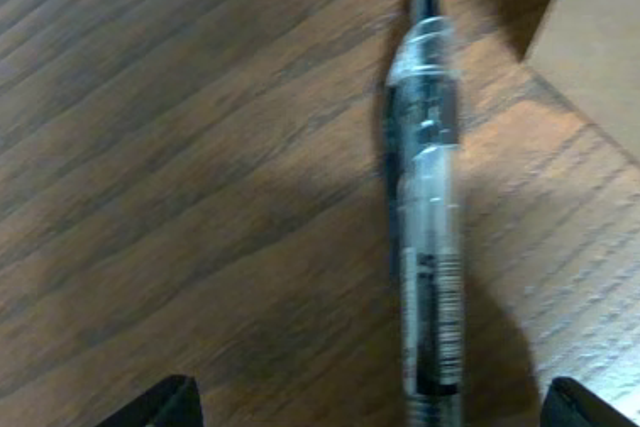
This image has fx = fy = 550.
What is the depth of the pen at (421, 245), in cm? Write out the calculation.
Physical size ≈ 1.3 cm
Edge pixels: (392, 246), (460, 245)
Size in the image = √((460 - 392)² + (246 - 245)²) = 68 px
Depth = focal length × physical size / size in the image = 550 × 1.3 / 68 = 10.5 cm
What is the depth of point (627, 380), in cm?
10.0
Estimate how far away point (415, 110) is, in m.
0.10
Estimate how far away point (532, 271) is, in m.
0.10
